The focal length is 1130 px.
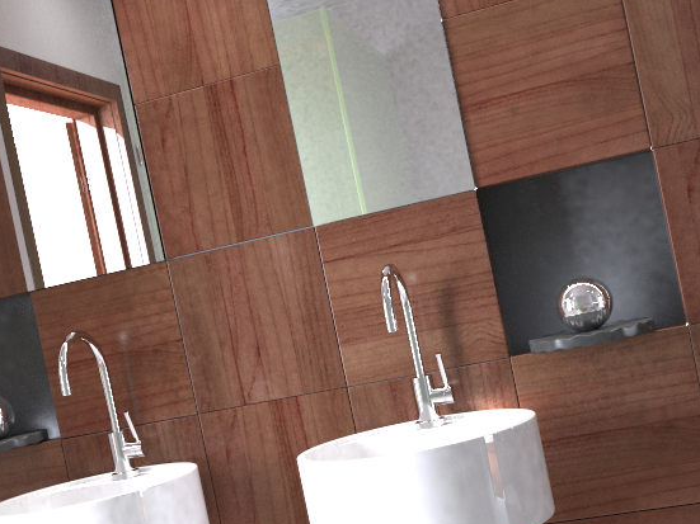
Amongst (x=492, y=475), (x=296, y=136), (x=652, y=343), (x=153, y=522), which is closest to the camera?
(x=492, y=475)

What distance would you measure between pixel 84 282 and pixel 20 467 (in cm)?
43

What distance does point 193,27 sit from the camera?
2.24m

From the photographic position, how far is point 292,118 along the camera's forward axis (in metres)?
2.19

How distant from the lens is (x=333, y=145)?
85.6 inches

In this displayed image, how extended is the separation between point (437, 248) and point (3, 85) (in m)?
0.97

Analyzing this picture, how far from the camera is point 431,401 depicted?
2.08 metres

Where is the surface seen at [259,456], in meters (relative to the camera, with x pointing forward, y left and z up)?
(2.22, 0.18, -0.39)

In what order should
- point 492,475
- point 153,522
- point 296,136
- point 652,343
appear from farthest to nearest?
point 296,136, point 652,343, point 153,522, point 492,475

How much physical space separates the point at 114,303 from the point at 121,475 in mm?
351

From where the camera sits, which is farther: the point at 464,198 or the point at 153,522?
the point at 464,198

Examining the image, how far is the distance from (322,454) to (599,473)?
0.51 m

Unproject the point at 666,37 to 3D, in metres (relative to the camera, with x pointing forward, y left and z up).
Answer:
(2.04, -0.55, 0.39)

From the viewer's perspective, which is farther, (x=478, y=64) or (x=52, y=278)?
(x=52, y=278)

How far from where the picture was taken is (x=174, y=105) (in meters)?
2.25

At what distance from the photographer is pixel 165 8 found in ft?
7.39

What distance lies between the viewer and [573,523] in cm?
208

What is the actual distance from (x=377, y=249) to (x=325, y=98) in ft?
1.00

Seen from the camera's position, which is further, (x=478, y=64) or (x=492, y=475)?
(x=478, y=64)

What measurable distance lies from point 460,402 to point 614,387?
0.92 ft

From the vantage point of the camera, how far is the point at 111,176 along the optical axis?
89.8 inches

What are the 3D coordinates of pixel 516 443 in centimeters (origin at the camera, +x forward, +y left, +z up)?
(180, -26, -29)

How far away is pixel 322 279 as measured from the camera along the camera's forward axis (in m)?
2.19
